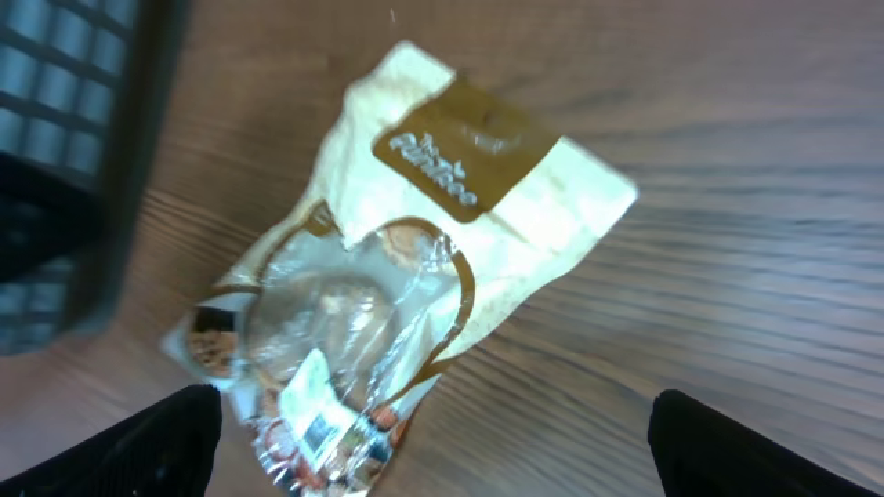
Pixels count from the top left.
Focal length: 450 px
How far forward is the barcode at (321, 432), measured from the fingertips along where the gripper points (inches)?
3.4 in
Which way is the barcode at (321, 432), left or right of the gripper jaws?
left
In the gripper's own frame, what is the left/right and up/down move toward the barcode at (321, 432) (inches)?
2.2 in left and 4.0 in down
